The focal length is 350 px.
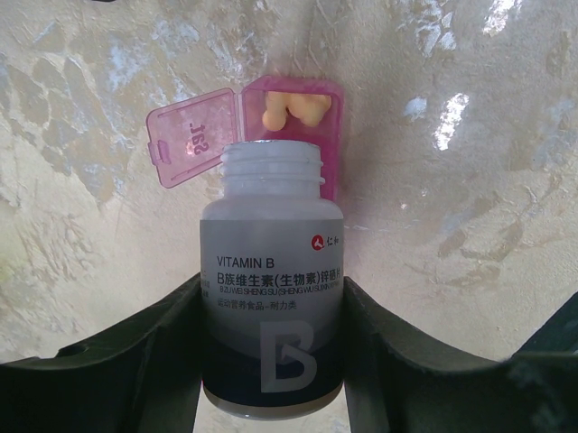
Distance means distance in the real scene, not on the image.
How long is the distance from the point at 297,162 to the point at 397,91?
0.06m

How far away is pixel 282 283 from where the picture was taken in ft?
0.34

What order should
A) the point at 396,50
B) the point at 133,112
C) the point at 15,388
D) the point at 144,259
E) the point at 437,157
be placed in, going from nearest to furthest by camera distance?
the point at 15,388
the point at 396,50
the point at 437,157
the point at 133,112
the point at 144,259

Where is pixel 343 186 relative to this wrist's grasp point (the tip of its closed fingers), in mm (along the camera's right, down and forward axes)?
(32, -40, 22)

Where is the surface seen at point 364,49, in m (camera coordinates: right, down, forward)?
(0.027, -0.065, 0.134)

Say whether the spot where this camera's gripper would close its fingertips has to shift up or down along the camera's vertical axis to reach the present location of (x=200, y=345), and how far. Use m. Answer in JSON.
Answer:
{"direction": "down", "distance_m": 0.018}

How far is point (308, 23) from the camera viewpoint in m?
0.13

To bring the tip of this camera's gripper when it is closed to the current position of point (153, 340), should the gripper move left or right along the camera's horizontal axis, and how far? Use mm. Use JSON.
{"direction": "left", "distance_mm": 24}

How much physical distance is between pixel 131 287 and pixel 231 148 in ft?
0.65

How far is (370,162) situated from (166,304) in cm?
10.5

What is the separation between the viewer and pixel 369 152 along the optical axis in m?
0.16

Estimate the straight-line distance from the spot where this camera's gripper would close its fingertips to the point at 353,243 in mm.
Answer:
58

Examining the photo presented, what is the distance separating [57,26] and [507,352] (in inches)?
11.54

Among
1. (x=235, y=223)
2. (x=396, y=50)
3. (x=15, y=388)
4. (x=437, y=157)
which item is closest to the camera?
(x=15, y=388)

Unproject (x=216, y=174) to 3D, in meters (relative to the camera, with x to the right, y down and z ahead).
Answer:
(-0.041, -0.023, 0.184)

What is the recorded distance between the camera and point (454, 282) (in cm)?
18.9

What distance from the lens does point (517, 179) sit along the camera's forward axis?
0.15m

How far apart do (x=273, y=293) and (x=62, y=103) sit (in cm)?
16.0

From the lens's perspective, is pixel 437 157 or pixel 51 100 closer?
pixel 437 157

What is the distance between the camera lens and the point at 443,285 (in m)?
0.19

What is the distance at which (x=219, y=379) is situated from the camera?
10.9 cm

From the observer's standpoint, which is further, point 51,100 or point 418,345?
point 51,100

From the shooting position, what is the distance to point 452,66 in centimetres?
13.0

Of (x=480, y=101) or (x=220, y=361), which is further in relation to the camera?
(x=480, y=101)

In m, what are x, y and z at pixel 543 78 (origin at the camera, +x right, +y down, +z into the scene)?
(0.090, -0.051, 0.126)

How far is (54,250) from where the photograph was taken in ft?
0.84

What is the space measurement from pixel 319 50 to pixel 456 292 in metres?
0.14
